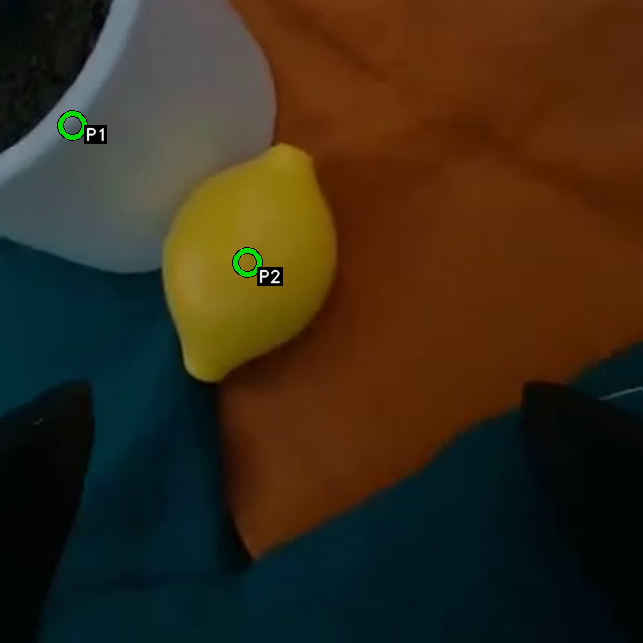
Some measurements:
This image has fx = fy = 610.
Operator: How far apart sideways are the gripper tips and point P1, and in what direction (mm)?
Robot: 47 to the left
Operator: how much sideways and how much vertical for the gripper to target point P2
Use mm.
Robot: 12 to the left, then 16 up
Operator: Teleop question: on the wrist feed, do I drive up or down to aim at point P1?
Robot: up
